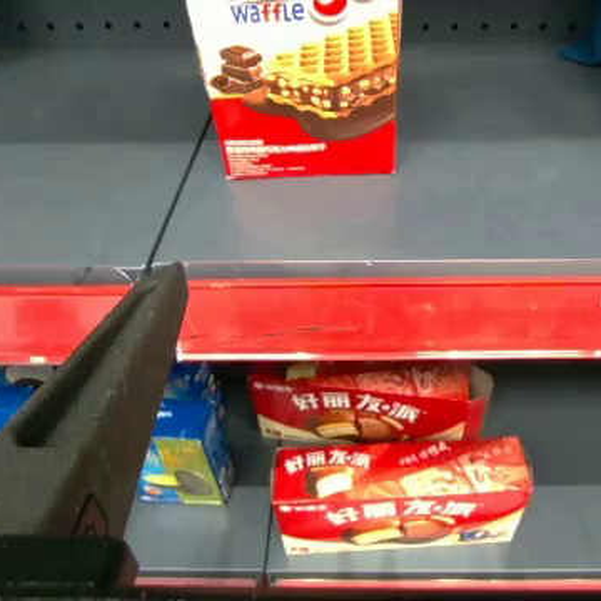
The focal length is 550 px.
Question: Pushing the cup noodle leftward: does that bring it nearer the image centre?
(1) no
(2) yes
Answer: (2)

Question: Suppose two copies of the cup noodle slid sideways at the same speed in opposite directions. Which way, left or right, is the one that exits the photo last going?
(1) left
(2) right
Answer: (1)

